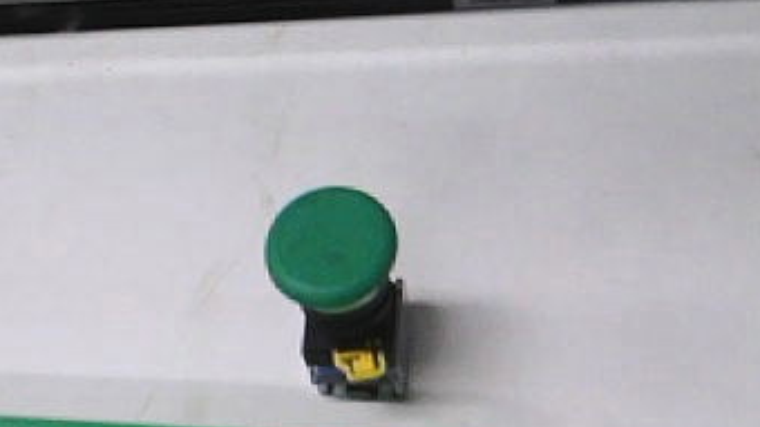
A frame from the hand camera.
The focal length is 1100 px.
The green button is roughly thirty-seven millimetres across.
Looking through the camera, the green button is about three hundred ten millimetres away.
